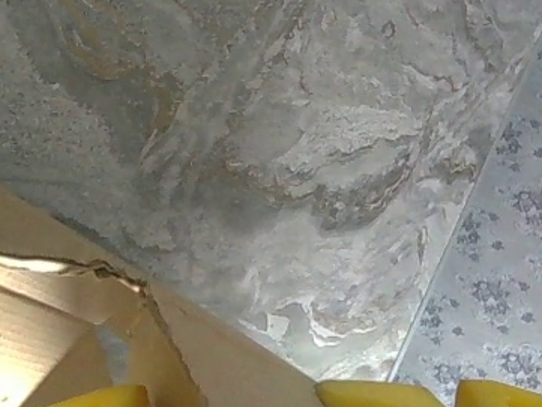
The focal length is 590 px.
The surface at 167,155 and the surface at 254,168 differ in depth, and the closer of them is the surface at 167,155.
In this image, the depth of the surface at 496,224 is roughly 68.2 centimeters.
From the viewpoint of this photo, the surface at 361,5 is 36.9 centimeters away.
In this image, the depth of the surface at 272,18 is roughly 32.6 centimeters.
